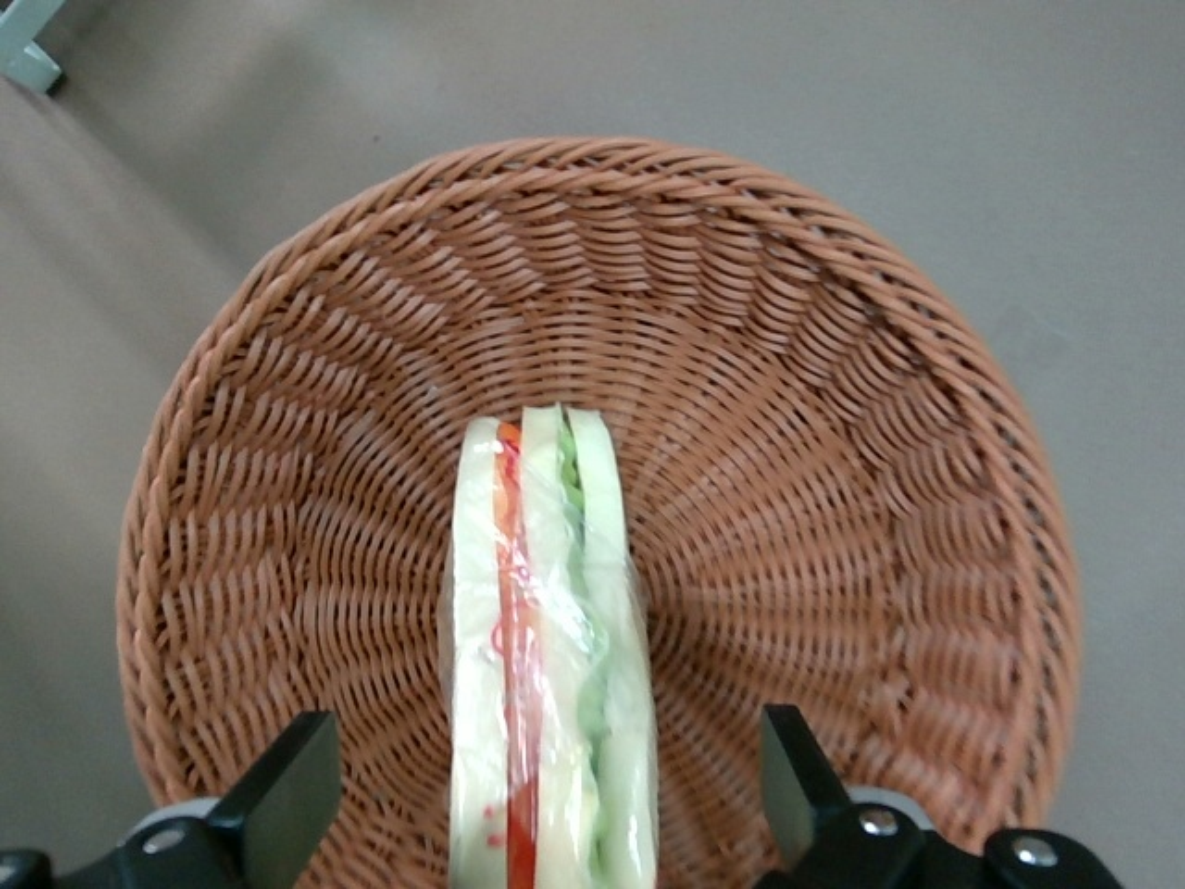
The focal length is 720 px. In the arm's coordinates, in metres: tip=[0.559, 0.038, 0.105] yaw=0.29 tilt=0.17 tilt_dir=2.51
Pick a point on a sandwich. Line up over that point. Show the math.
Sandwich: at (550, 649)
Spot straight below the gripper: (551, 672)
Gap right in the picture ≈ -0.001 m
Gap up in the picture ≈ 0.004 m
Picture right, in the arm's axes = (cos(yaw), sin(yaw)) = (cos(0.29), sin(0.29)) = (0.958, 0.286)
Picture up, in the arm's axes = (-sin(yaw), cos(yaw)) = (-0.286, 0.958)
Move = gap right × picture right + gap up × picture up = -0.001 × (0.958, 0.286) + 0.004 × (-0.286, 0.958) = (-0.002, 0.004) m
Goal = tip + move = (0.559, 0.038) + (-0.002, 0.004) = (0.557, 0.042) m
Length of the move = √((-0.002)² + 0.004²) = 0.004 m
Lined up before moving (within 0.02 m)? 0.004 < 0.02, so yes
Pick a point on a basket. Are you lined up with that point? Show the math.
Basket: at (834, 465)
Spot straight below the gripper: (551, 672)
Gap right in the picture ≈ 0.087 m
Gap up in the picture ≈ 0.045 m
Picture right, in the arm's axes = (cos(yaw), sin(yaw)) = (cos(0.29), sin(0.29)) = (0.958, 0.286)
Picture up, in the arm's axes = (-sin(yaw), cos(yaw)) = (-0.286, 0.958)
Move = gap right × picture right + gap up × picture up = 0.087 × (0.958, 0.286) + 0.045 × (-0.286, 0.958) = (0.070, 0.068) m
Goal = tip + move = (0.559, 0.038) + (0.070, 0.068) = (0.629, 0.106) m
Length of the move = √(0.070² + 0.068²) = 0.098 m
Lined up (within 0.02 m)? 0.098 ≥ 0.02, so no
